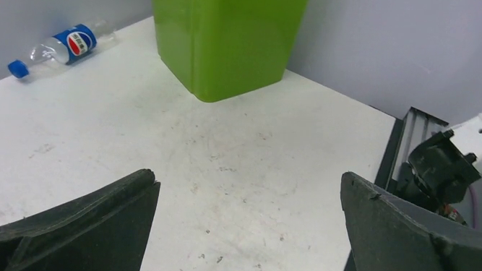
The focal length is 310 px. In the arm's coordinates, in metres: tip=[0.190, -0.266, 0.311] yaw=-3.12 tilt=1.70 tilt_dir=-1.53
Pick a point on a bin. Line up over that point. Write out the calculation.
Bin: at (232, 25)
Where the gripper would land: below the image
Error right in the image ≈ -0.021 m
Error up in the image ≈ 0.430 m
Image right, in the arm's axes = (cos(yaw), sin(yaw)) = (cos(-3.12), sin(-3.12)) = (-1.000, -0.022)
Image up, in the arm's axes = (-sin(yaw), cos(yaw)) = (0.022, -1.000)
Move = error right × image right + error up × image up = -0.021 × (-1.000, -0.022) + 0.430 × (0.022, -1.000) = (0.030, -0.430) m
Goal = tip + move = (0.190, -0.266) + (0.030, -0.430) = (0.220, -0.696) m
Distance to move = √(0.030² + (-0.430)²) = 0.431 m
Lined up before the move (within 0.02 m)? 0.431 ≥ 0.02, so no
